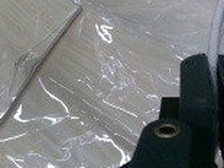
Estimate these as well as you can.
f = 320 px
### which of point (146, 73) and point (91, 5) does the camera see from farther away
point (91, 5)

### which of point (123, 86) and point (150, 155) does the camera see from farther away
point (123, 86)

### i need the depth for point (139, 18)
about 35.4 centimetres

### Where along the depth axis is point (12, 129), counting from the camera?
about 36.3 centimetres

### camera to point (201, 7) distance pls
about 33.3 centimetres

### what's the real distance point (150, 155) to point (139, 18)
about 30.5 centimetres

